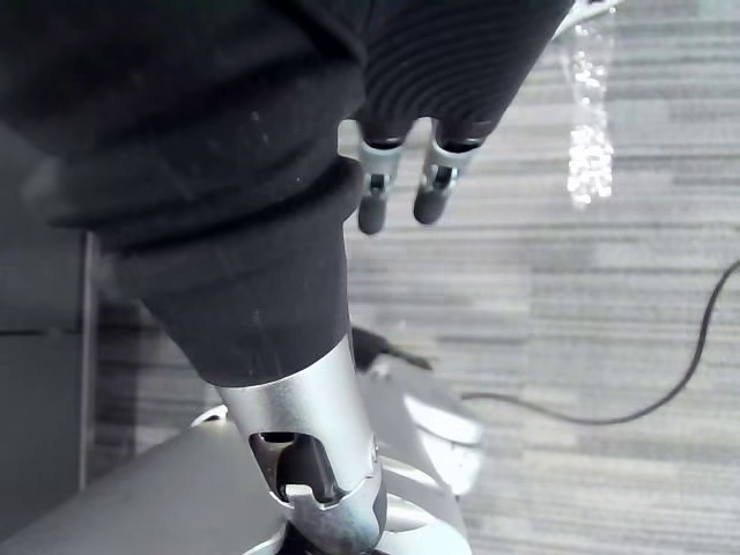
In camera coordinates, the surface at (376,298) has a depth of 58.0 centimeters.
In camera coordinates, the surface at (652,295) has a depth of 51.6 centimeters.
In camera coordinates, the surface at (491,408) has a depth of 54.5 centimeters.
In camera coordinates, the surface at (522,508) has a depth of 53.2 centimeters.
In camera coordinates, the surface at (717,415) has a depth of 49.4 centimeters.
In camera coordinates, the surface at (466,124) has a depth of 10.7 centimeters.
